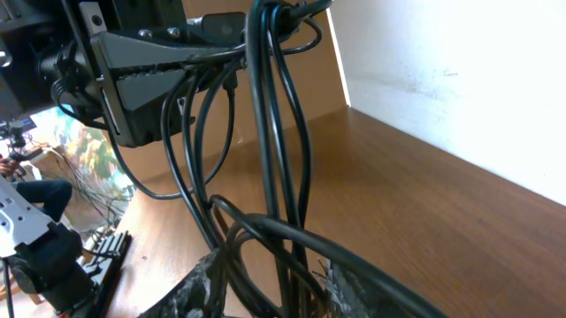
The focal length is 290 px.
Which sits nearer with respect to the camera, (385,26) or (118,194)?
(385,26)

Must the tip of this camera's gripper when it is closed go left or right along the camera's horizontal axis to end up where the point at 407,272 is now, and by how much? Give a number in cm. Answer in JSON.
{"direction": "right", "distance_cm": 17.5}

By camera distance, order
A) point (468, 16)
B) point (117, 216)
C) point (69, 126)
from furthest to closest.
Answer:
point (117, 216)
point (69, 126)
point (468, 16)

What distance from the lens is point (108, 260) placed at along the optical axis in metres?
0.580

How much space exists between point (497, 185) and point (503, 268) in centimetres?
18.3

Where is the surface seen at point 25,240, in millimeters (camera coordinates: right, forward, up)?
(-370, 412, -119)

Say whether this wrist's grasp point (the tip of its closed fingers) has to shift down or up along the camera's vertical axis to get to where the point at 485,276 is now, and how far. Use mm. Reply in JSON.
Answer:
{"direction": "down", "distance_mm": 113}

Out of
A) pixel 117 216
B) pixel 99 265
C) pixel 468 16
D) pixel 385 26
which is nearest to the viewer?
pixel 468 16

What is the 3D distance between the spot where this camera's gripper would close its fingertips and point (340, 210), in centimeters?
47.7

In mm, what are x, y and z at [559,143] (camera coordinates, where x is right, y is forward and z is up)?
(387, 395, 21)

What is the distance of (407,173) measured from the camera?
0.595 meters

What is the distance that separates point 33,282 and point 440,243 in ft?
1.991

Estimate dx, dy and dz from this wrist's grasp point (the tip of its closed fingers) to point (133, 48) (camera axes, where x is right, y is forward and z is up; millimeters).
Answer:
(-83, 65, 97)

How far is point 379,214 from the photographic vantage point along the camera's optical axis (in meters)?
0.512

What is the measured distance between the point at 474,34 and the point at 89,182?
2.738m

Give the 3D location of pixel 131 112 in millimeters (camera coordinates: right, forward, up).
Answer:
(-96, 183, 30)

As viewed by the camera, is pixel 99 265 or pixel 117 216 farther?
pixel 117 216

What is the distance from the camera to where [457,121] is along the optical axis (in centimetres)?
56.6

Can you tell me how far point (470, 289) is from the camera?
0.349m

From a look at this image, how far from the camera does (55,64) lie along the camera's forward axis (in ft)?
0.697

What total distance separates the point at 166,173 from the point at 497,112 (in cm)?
92.2

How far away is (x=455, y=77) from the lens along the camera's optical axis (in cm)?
53.0

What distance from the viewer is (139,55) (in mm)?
161

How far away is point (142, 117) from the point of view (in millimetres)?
190

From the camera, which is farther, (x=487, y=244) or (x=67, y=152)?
(x=67, y=152)

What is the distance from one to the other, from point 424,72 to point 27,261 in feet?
2.546

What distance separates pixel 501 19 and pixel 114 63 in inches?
19.91
